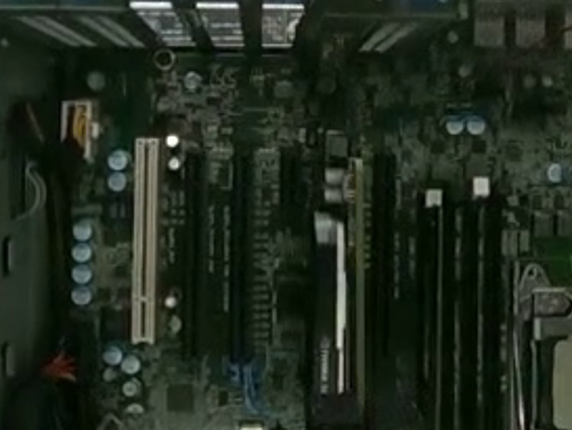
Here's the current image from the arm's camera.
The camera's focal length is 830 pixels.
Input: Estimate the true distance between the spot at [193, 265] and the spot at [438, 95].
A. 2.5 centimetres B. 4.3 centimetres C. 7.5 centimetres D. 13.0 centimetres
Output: D. 13.0 centimetres
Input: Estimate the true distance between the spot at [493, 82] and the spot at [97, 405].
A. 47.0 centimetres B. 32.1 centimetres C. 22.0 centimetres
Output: C. 22.0 centimetres
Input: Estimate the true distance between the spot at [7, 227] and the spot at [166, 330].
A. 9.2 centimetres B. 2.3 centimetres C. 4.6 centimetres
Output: A. 9.2 centimetres
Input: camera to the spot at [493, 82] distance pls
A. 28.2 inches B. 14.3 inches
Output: B. 14.3 inches
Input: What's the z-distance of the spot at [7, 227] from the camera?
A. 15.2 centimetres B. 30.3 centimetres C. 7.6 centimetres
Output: B. 30.3 centimetres
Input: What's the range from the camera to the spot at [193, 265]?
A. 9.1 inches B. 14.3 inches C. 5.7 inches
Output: B. 14.3 inches
